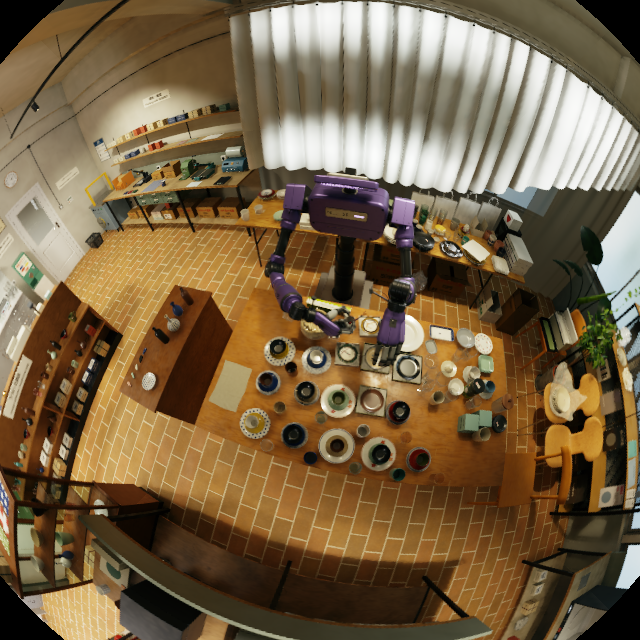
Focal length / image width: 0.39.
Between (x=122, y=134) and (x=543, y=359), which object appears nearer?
(x=543, y=359)

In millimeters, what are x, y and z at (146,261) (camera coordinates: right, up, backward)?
(-2715, 915, -3125)

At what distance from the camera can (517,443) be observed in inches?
67.00

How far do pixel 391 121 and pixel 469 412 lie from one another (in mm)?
2366

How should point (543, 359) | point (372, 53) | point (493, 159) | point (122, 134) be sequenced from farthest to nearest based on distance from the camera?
point (122, 134)
point (543, 359)
point (493, 159)
point (372, 53)

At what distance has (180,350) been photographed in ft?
4.653

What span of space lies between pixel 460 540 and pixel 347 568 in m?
1.016

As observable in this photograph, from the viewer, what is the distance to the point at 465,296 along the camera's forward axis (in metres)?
2.648

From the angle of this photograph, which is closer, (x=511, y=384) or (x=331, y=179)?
(x=331, y=179)

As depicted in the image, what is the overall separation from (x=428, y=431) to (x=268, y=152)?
279.3cm

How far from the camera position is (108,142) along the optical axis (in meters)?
2.517

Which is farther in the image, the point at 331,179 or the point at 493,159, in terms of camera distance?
the point at 493,159

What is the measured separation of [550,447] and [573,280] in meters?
2.476

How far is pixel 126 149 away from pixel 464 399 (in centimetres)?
586.3

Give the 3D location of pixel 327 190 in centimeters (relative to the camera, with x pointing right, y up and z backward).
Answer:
(4.6, 79.6, -137.5)

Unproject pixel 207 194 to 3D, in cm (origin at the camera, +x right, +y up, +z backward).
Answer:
(-190.1, 212.0, -349.9)

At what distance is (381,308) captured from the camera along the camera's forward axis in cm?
256.9

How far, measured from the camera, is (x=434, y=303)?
2.597 meters

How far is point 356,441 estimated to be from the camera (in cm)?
126.2

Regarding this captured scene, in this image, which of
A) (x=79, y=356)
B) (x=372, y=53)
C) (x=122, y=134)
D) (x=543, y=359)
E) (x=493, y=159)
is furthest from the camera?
(x=122, y=134)

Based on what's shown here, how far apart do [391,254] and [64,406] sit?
395.6cm

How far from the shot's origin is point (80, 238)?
325.3 centimetres

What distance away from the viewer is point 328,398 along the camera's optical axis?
1359 mm
